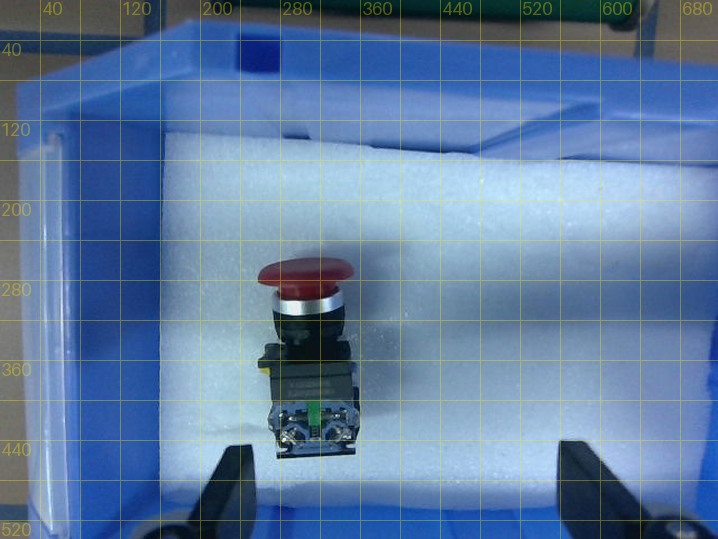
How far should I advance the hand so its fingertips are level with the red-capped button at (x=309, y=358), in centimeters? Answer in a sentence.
In the pointing direction, the distance still to close between the jaws and the red-capped button at (x=309, y=358) is 5.0 centimeters.
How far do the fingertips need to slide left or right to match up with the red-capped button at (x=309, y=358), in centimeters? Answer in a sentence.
The left/right gap between the gripper fingers and the red-capped button at (x=309, y=358) measures 3.4 centimeters to the left.
